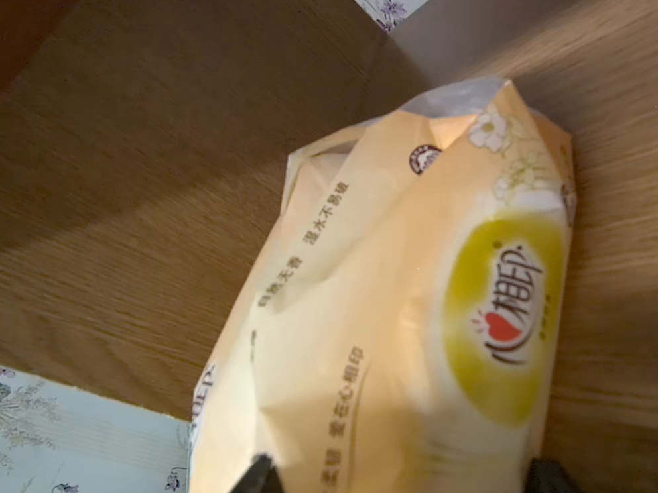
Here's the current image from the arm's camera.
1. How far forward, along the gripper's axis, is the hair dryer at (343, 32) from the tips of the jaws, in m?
I don't see the hair dryer anywhere in the frame.
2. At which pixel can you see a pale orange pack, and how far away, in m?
(396, 281), 0.095 m
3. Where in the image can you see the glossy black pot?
I can't tell, because I don't see any glossy black pot.
